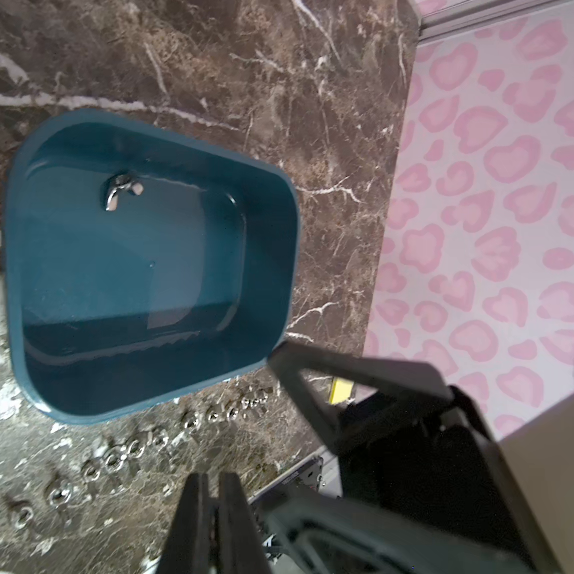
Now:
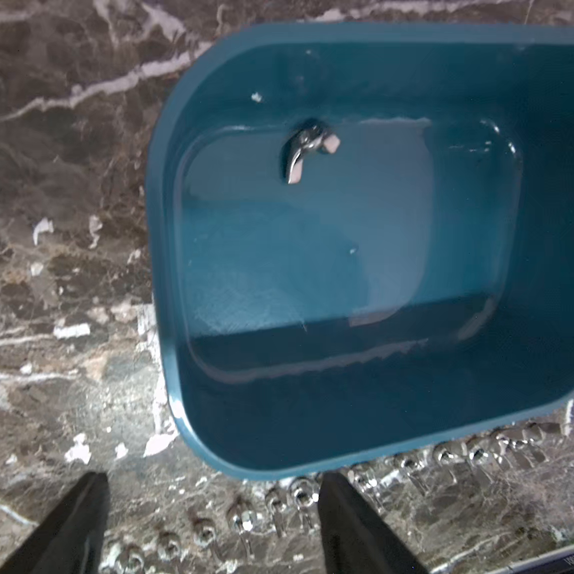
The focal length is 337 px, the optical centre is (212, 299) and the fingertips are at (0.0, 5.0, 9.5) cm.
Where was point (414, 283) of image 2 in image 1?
[191, 293]
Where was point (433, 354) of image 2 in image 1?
[202, 340]
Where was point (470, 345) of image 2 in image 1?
[223, 334]
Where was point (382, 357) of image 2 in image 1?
[171, 343]
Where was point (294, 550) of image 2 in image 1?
[105, 515]
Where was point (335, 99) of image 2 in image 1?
[140, 160]
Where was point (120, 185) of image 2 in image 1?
out of view
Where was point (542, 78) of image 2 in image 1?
[247, 180]
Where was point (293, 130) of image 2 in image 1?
[111, 174]
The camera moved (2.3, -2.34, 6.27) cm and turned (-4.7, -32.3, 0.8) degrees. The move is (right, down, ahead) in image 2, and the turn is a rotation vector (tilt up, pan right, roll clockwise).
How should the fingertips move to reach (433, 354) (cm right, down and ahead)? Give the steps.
In image 1: (202, 340)
Lens distortion: small
Without the rotation = (202, 340) rotated by (4.7, 32.3, -0.8) degrees = (411, 314)
Parallax in y = 314 - 354 = -40 px
Pixels from centre = 314 - 299 = 15 px
Depth = (focal length * move down - pixels from centre * move ahead) / parallax = (337 * (-2.34) - 15 * 6.27) / (-40) = (-788.58 - 94.05) / (-40) = -882.63 / (-40) = 22.1 cm
Right of the camera ~ 14.6 cm
Down from the camera ~ 3.4 cm
Offset = (right, down, depth) - fingertips = (14.6, 3.4, 22.1) - (0.0, 5.0, 9.5) = (14.6, -1.6, 12.6) cm
Would the fingertips close on that exact spot? no
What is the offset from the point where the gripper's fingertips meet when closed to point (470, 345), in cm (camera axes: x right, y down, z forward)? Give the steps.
In image 1: (223, 334)
Lens distortion: small
Without the rotation = (223, 334) rotated by (4.7, 32.3, -0.8) degrees = (441, 308)
Parallax in y = 308 - 345 = -37 px
Pixels from centre = 308 - 299 = 9 px
Depth = (focal length * move down - pixels from centre * move ahead) / parallax = (337 * (-2.34) - 9 * 6.27) / (-37) = (-788.58 - 56.43) / (-37) = -845.01 / (-37) = 22.8 cm
Right of the camera ~ 17.5 cm
Down from the camera ~ 2.9 cm
Offset = (right, down, depth) - fingertips = (17.5, 2.9, 22.8) - (0.0, 5.0, 9.5) = (17.5, -2.1, 13.3) cm
Would the fingertips close on that exact spot? no
